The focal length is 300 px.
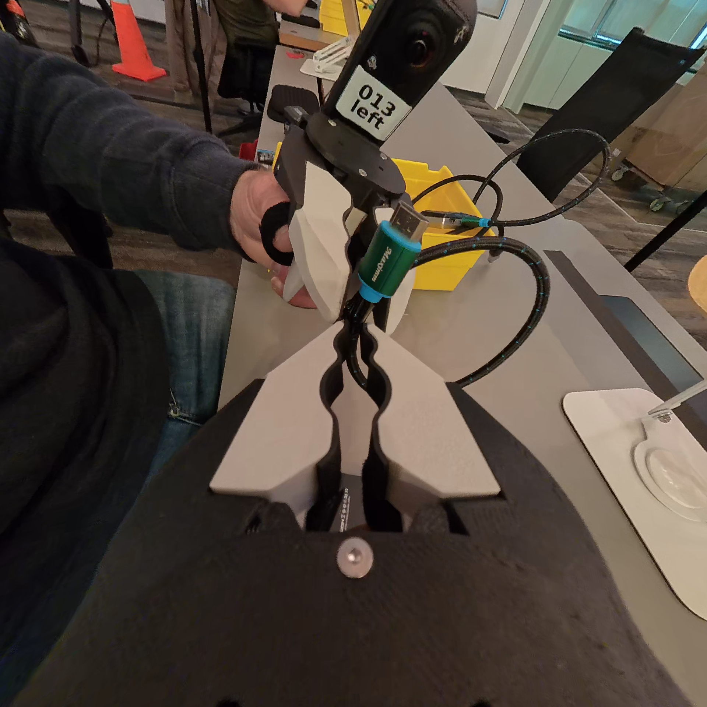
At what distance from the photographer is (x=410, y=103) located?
0.178 metres

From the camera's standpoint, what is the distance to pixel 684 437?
1.227 feet

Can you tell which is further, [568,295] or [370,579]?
[568,295]

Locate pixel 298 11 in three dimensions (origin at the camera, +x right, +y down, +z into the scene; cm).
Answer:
(-25.9, -160.2, 138.8)

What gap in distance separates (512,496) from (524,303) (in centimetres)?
50.7

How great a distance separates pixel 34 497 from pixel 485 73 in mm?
5795

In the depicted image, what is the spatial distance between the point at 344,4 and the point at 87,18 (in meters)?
3.648

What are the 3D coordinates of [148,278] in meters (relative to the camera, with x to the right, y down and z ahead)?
(-0.250, -0.091, 0.361)

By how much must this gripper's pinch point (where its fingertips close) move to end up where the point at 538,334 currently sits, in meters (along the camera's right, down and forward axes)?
(0.280, -0.013, 0.297)

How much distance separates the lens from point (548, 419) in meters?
0.360

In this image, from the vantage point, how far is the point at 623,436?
1.180 feet

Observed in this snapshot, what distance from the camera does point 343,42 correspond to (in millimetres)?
1141

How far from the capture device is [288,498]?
6.5 centimetres

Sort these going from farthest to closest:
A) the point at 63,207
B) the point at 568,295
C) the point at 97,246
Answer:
the point at 568,295, the point at 97,246, the point at 63,207

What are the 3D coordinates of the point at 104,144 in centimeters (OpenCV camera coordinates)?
(-20.5, -17.2, 24.4)

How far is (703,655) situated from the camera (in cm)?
24.5

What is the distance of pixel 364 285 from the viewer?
0.125m

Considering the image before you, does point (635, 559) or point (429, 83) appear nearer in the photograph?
point (429, 83)

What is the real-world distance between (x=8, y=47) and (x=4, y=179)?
95mm

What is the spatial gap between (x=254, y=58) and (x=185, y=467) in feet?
7.455

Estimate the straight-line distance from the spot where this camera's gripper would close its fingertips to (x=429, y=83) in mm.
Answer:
144

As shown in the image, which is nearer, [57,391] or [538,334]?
[57,391]

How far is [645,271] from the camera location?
2.099m

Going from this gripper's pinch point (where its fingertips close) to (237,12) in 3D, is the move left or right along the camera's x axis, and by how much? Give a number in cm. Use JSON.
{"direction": "left", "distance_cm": 56.2}

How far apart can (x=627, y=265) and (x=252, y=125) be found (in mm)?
2429

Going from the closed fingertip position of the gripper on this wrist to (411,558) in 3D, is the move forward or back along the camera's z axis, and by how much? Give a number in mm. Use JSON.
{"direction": "back", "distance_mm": 103}

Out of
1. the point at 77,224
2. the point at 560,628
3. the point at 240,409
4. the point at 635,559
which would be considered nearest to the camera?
the point at 560,628
